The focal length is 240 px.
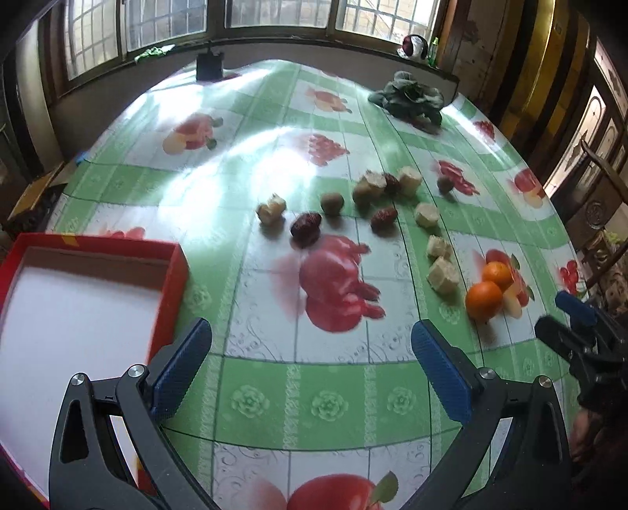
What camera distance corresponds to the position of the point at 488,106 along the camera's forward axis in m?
1.000

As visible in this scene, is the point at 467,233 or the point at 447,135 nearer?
the point at 467,233

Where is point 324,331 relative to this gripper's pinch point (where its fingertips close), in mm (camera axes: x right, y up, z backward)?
(9, -17, -29)

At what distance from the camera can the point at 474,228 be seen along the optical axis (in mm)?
250

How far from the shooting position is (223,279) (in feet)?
0.576

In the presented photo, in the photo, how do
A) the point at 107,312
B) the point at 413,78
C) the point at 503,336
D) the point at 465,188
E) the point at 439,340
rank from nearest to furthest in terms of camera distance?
1. the point at 439,340
2. the point at 107,312
3. the point at 503,336
4. the point at 465,188
5. the point at 413,78

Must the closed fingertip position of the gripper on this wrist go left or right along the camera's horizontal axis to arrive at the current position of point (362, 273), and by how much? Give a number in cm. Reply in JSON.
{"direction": "right", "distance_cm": 4.2}

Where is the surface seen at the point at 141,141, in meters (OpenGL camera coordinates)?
(-0.235, 0.160, -0.247)

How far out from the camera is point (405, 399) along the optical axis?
0.134 meters

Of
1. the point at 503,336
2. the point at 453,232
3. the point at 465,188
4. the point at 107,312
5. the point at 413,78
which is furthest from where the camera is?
the point at 413,78

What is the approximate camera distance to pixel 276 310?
0.166 meters

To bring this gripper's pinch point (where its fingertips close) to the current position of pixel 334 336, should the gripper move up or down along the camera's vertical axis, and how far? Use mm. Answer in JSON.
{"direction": "down", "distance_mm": 19}

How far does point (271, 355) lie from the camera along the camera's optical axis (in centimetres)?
14.6

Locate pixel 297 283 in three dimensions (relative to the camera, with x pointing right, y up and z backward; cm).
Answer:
(-1.0, -2.0, -18.0)

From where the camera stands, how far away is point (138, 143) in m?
0.244

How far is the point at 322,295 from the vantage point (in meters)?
0.176

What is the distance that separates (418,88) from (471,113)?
0.568 ft

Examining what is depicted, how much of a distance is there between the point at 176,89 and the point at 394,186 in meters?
0.409

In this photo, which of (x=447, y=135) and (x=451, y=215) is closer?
(x=451, y=215)

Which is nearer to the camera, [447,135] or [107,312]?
[107,312]

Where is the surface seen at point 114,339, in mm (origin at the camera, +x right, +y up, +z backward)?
(-143, -61, -125)

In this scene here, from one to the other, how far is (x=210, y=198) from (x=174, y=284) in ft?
0.377

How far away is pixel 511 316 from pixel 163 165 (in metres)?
0.433

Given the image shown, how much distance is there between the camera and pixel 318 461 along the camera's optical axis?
107 millimetres

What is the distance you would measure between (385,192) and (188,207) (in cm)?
21.4

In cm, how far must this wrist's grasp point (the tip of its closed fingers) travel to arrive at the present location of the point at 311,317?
3.6

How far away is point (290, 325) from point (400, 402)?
0.094 metres
